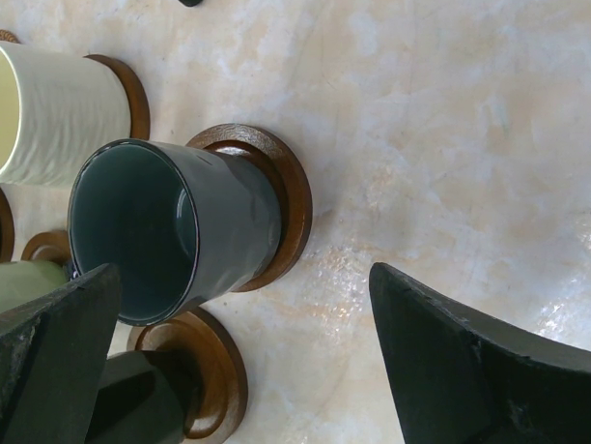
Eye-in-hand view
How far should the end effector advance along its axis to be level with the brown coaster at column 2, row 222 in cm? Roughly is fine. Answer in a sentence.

It's 19cm.

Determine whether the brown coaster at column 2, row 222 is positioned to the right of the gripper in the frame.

Nope

